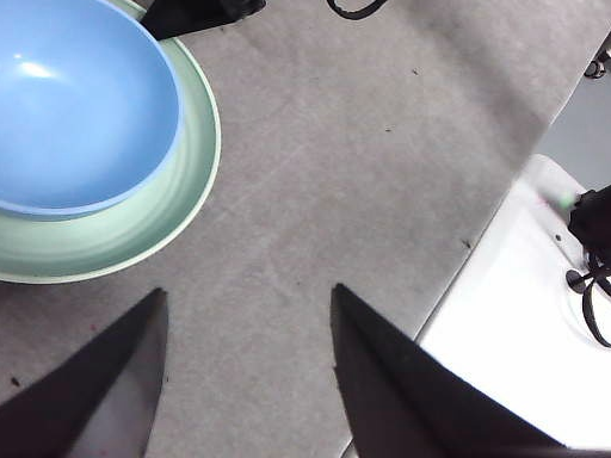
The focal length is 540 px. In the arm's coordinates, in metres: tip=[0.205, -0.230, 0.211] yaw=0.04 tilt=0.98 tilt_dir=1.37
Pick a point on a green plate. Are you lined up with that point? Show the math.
Green plate: pixel (184, 185)
Going straight down, the gripper lands at: (130, 426)
Gap right in the picture ≈ 0.010 m
Gap up in the picture ≈ 0.121 m
Picture right, in the arm's axes = (cos(yaw), sin(yaw)) = (cos(0.04), sin(0.04)) = (0.999, 0.040)
Picture up, in the arm's axes = (-sin(yaw), cos(yaw)) = (-0.040, 0.999)
Move = gap right · picture right + gap up · picture up = 0.010 · (0.999, 0.040) + 0.121 · (-0.040, 0.999) = (0.005, 0.121) m
Goal = tip + move = (0.205, -0.230) + (0.005, 0.121) = (0.210, -0.109) m
Distance to move = √(0.005² + 0.121²) = 0.121 m
Lined up (within 0.02 m)? 0.121 ≥ 0.02, so no
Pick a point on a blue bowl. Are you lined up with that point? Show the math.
Blue bowl: pixel (34, 94)
Going straight down, the gripper lands at: (130, 426)
Gap right in the picture ≈ -0.080 m
Gap up in the picture ≈ 0.165 m
Picture right, in the arm's axes = (cos(yaw), sin(yaw)) = (cos(0.04), sin(0.04)) = (0.999, 0.040)
Picture up, in the arm's axes = (-sin(yaw), cos(yaw)) = (-0.040, 0.999)
Move = gap right · picture right + gap up · picture up = -0.080 · (0.999, 0.040) + 0.165 · (-0.040, 0.999) = (-0.087, 0.162) m
Goal = tip + move = (0.205, -0.230) + (-0.087, 0.162) = (0.118, -0.068) m
Distance to move = √((-0.087)² + 0.162²) = 0.184 m
Lined up (within 0.02 m)? 0.184 ≥ 0.02, so no
